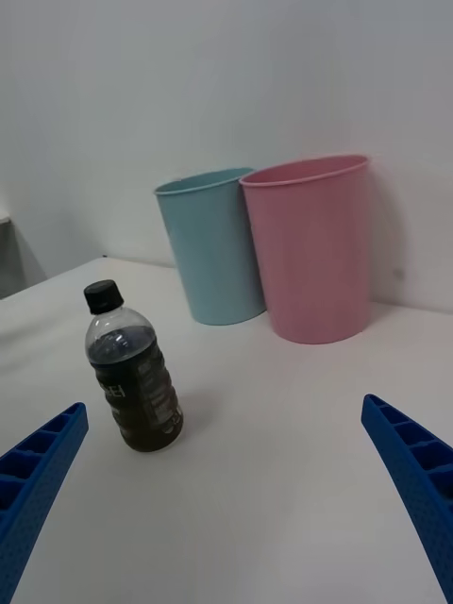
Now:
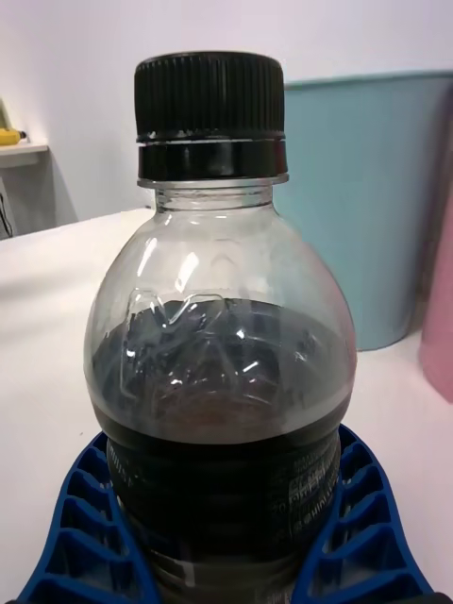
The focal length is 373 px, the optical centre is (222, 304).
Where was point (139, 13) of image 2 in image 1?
[75, 126]
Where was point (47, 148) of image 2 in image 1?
[9, 220]
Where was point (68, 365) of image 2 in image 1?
[73, 365]
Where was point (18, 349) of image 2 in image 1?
[38, 364]
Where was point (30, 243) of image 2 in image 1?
[20, 301]
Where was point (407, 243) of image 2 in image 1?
[244, 261]
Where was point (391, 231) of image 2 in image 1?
[233, 257]
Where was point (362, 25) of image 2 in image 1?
[211, 140]
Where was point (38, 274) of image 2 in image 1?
[34, 320]
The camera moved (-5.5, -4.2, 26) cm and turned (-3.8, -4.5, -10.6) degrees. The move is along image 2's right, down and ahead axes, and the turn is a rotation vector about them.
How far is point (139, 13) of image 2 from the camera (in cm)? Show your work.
In image 1: (75, 126)
Lens distortion: too large to triangulate
Estimated depth ≈ 66.2 cm
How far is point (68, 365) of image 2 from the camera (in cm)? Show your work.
In image 1: (73, 365)
Lens distortion: small
Without the rotation = (73, 365) rotated by (3.8, 4.5, 10.6) degrees = (101, 314)
Shift in y = 314 - 365 = -51 px
Pixels from centre = 314 - 304 = 10 px
Depth = (focal length × move down - pixels from centre × move ahead) / shift = (373 × (-4.2) - 10 × 26) / (-51) = (-1566.6 - 260) / (-51) = -1826.6 / (-51) = 35.8 cm
